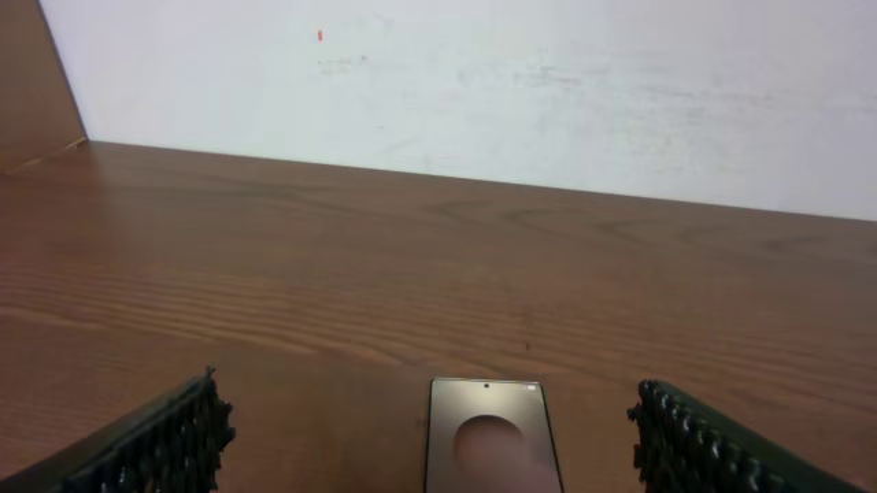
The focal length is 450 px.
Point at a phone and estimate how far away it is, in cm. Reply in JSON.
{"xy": [491, 456], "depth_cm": 26.4}
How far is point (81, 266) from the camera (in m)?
0.381
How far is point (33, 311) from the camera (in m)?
0.331
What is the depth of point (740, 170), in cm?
58.0
